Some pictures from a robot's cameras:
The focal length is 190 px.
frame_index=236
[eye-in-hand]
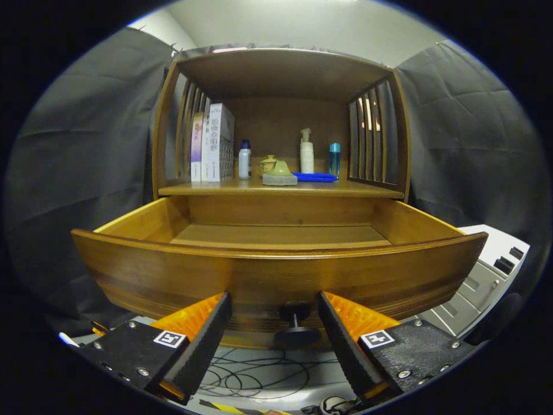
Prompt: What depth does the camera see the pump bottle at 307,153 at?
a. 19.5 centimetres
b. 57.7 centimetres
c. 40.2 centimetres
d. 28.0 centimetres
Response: b

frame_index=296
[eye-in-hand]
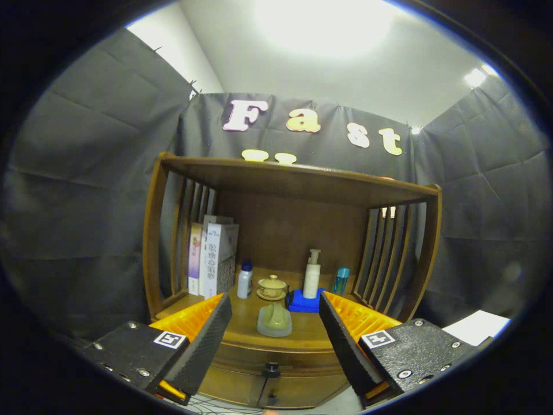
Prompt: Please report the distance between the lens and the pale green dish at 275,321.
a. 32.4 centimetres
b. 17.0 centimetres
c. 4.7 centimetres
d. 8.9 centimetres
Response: a

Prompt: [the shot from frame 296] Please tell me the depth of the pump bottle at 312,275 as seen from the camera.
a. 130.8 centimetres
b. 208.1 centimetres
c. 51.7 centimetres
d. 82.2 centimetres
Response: c

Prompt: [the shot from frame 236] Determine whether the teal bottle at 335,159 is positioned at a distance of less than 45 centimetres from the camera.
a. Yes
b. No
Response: b

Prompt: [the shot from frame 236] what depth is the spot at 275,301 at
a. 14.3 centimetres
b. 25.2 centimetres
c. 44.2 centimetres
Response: a

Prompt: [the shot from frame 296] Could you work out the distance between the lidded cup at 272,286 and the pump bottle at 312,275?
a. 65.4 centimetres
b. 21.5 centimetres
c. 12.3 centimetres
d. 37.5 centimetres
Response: c

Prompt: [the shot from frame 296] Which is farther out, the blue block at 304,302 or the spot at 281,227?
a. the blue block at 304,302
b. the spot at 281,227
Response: b

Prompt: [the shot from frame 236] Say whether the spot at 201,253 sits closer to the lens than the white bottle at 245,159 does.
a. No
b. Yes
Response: b

